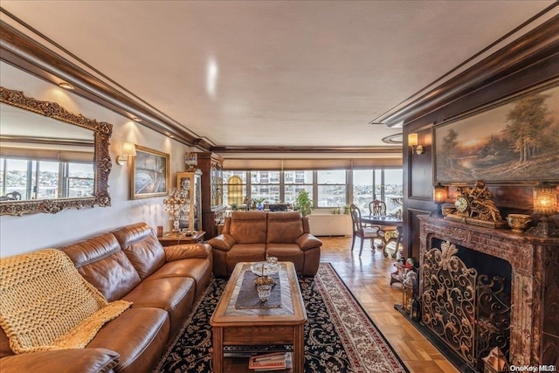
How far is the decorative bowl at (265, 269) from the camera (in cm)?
250.8
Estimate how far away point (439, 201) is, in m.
2.50
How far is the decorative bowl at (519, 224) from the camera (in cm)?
164.7
